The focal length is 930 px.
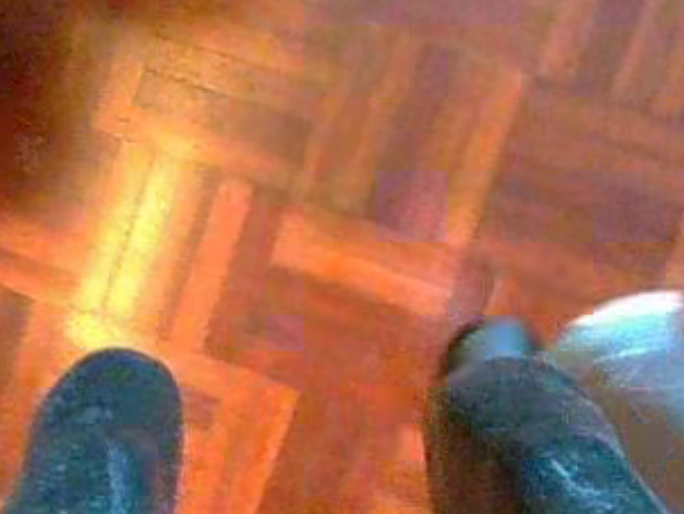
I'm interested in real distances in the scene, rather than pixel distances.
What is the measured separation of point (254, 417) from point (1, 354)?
0.648ft

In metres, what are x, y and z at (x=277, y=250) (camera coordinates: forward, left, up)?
(0.647, 0.047, 0.003)

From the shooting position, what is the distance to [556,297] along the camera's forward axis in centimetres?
64.6

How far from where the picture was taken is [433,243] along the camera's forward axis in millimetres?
644

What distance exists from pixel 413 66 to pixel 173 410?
57.6 centimetres

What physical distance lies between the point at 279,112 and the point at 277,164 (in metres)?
0.036

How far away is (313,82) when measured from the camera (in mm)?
646

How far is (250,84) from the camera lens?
2.121 feet

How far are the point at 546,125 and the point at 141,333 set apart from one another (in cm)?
31.8

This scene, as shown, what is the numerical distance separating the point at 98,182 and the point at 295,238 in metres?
0.149

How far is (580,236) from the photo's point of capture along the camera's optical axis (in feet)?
2.122

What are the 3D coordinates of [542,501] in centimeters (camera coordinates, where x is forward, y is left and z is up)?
(7.0, -1.5, -1.9)

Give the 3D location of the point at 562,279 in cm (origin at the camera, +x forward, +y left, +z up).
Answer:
(64.6, -15.0, -1.8)

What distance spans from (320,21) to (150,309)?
23.4 cm

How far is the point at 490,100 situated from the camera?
0.645m

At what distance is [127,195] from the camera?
65.0 centimetres

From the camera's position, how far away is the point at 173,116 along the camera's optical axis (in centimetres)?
64.7

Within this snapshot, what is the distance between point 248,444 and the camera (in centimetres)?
64.7
